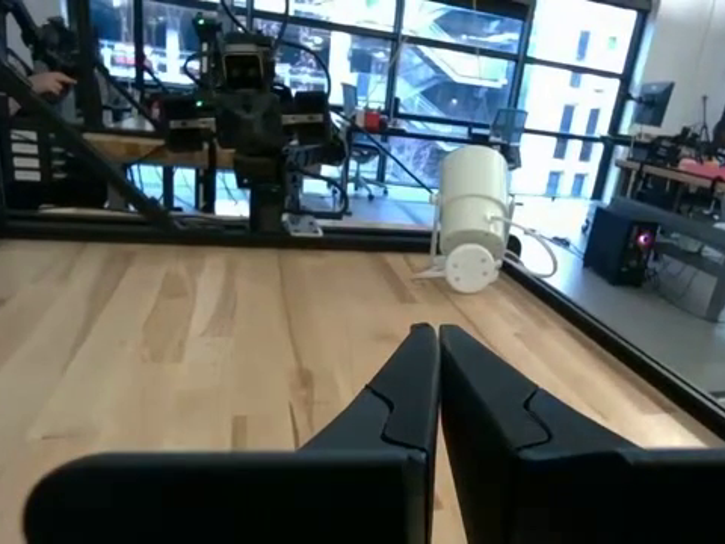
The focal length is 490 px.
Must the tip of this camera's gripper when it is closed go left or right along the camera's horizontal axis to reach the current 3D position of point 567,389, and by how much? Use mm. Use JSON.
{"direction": "right", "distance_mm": 179}

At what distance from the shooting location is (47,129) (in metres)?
0.683

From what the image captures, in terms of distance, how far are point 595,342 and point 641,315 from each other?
2801 mm

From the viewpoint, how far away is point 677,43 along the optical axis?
3.883 meters

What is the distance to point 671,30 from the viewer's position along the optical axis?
153.34 inches

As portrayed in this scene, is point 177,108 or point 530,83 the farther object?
point 530,83

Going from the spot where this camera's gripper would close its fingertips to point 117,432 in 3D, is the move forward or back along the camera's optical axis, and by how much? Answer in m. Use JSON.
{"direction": "forward", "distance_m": 0.246}

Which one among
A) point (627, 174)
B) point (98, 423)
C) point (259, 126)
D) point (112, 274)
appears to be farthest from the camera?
point (627, 174)

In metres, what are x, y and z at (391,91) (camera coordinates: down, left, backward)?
(-1.409, -0.234, -3.828)

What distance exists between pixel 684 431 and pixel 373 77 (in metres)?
3.769

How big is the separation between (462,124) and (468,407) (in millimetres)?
4237

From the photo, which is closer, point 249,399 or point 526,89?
point 249,399

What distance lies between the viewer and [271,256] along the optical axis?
0.729m

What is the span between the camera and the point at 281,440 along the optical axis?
0.363 m

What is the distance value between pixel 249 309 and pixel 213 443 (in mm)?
221

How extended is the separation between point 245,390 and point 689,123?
467.9cm

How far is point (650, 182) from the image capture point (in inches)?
134.55

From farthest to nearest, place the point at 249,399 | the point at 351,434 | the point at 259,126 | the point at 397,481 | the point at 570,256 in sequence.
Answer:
the point at 570,256
the point at 259,126
the point at 249,399
the point at 351,434
the point at 397,481

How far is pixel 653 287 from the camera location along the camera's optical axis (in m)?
3.378

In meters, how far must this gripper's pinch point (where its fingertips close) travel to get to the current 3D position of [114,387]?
0.370

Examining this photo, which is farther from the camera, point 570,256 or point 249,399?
point 570,256

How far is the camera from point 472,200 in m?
0.674

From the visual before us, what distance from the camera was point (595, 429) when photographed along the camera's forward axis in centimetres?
6.0

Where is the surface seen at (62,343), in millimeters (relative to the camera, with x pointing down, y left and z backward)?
(63, 263, -454)

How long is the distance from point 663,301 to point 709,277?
0.323 metres

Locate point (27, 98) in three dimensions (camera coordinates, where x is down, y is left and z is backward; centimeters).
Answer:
(-22.4, 43.0, -66.5)

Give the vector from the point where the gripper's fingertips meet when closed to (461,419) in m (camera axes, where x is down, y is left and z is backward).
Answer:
(0.007, 0.003, 0.027)
